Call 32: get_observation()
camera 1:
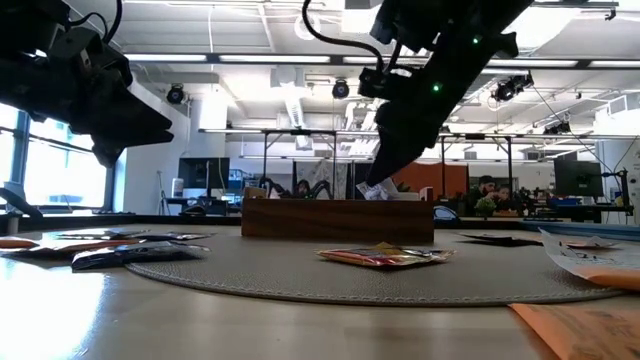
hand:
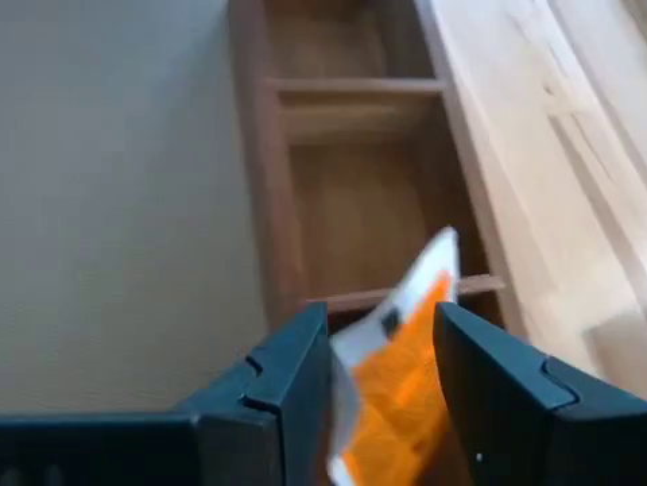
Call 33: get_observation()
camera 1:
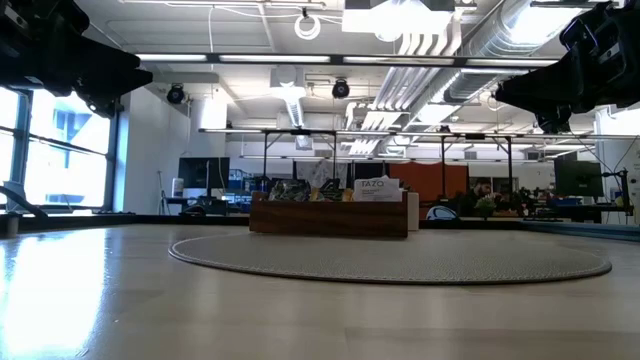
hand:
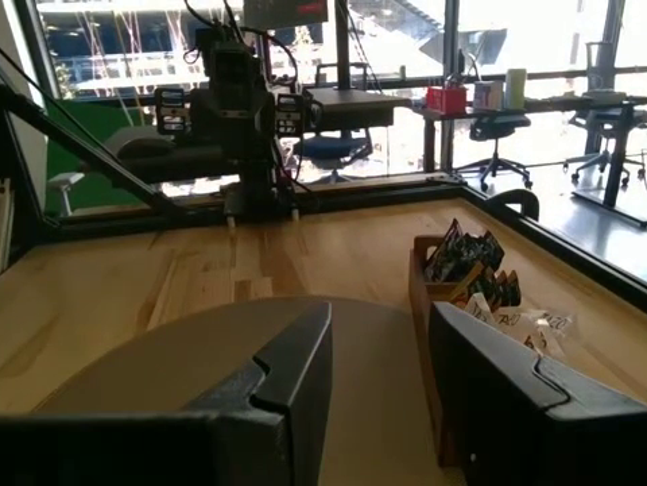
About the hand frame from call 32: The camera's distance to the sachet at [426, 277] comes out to 12 cm.
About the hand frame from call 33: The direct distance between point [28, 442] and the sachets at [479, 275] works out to 36 cm.
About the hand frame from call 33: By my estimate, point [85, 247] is 68 cm from the camera.
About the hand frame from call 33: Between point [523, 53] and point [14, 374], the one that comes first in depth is point [14, 374].
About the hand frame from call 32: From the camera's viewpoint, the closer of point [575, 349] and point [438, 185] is point [438, 185].
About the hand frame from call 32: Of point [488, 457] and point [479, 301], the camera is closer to point [488, 457].
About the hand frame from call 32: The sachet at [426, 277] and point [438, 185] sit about 6 cm from each other.
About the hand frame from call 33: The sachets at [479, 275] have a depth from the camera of 36 cm.
